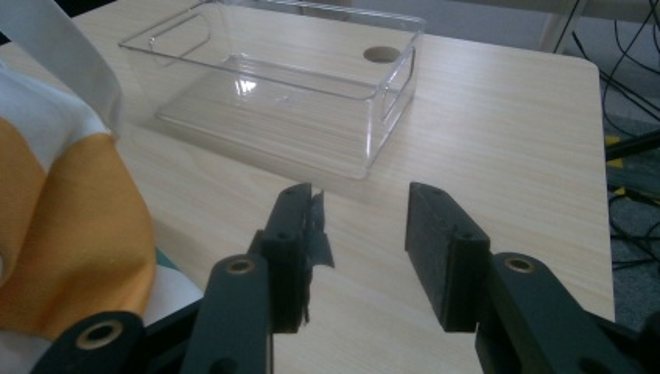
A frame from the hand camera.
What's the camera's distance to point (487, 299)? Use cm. 7.2 cm
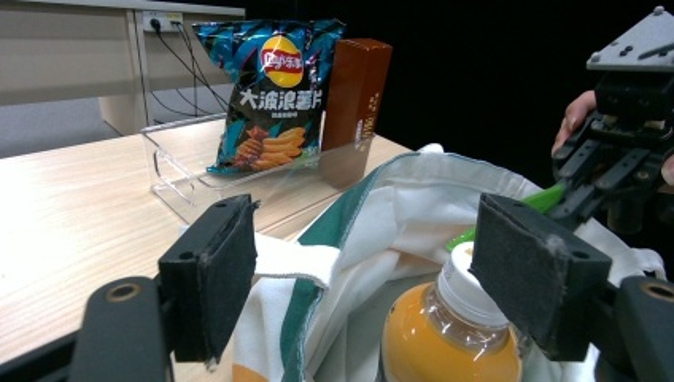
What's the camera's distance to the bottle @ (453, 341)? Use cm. 13.7 cm
